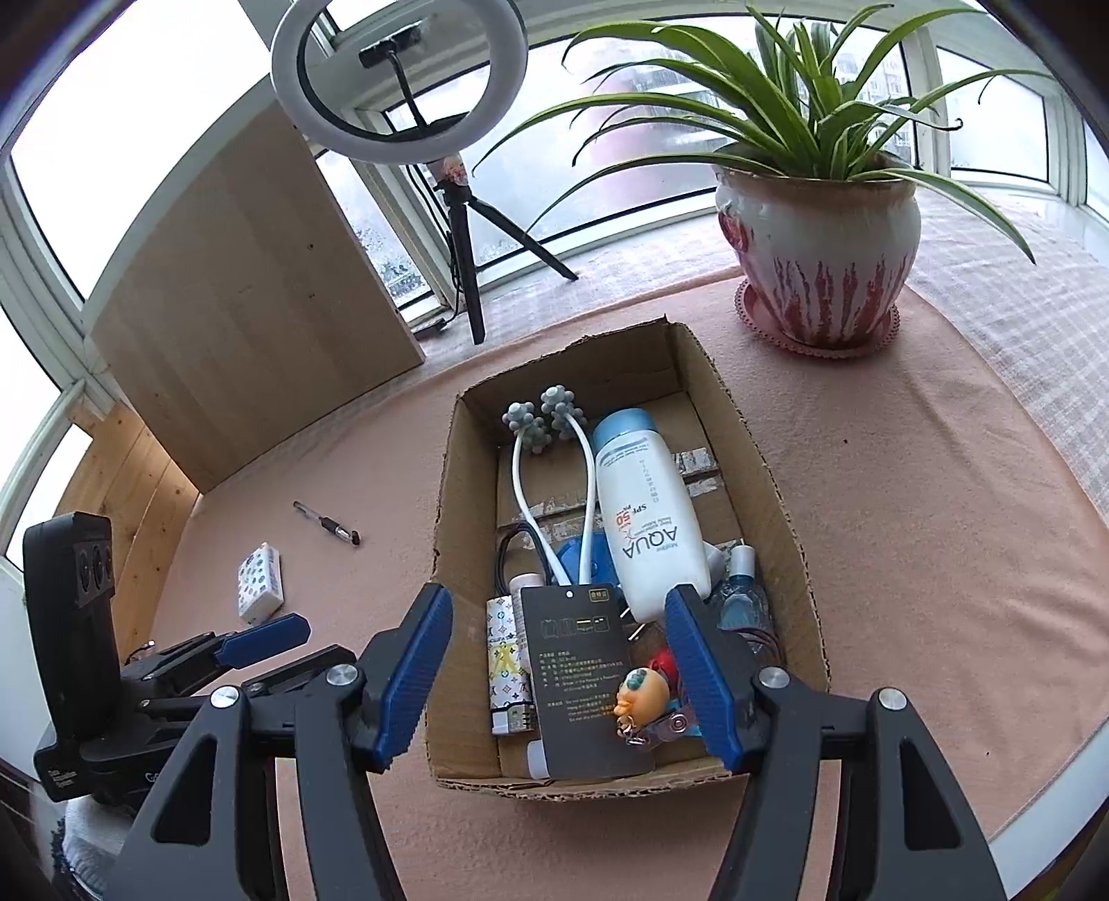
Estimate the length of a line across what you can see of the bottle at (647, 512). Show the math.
Physical span ≈ 4.6 cm
Edges: (602, 527), (690, 499)
Span in the image = √((690 - 602)² + (527 - 499)²) = 92 px
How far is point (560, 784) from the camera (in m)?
0.15
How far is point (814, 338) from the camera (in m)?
0.27
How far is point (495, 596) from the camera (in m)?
0.26
